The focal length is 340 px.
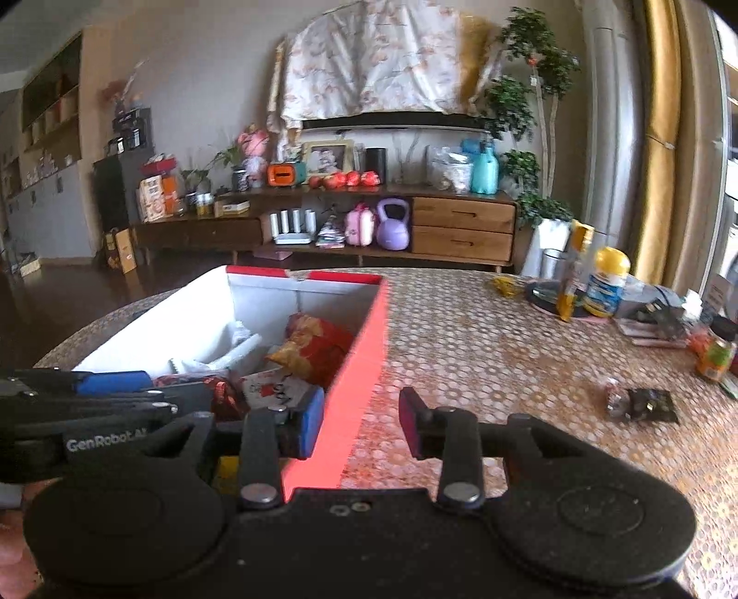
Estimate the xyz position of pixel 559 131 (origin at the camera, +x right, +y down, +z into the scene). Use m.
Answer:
(0.977, -0.922, 1.347)

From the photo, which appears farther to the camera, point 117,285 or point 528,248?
point 117,285

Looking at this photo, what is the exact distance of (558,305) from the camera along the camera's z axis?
1.595 feet

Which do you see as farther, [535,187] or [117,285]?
[117,285]

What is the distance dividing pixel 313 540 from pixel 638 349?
1.786ft

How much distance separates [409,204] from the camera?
1.621 m

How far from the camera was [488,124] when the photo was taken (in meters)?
1.417

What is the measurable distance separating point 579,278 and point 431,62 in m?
1.538

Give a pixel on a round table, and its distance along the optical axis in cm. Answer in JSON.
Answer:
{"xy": [461, 331], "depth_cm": 46.0}

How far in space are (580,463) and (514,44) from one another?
6.036 ft

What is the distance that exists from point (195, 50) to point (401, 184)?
177.4 cm

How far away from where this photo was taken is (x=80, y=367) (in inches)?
8.27

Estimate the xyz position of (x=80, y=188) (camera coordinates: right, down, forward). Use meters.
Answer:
(-2.386, -1.070, 2.015)

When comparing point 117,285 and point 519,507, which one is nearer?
point 519,507

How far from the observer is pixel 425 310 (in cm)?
51.7

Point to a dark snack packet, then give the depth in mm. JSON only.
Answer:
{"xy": [644, 406], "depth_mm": 269}

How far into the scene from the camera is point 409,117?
1593 millimetres

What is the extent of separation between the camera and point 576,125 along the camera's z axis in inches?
50.97

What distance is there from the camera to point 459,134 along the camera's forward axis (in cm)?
164.1
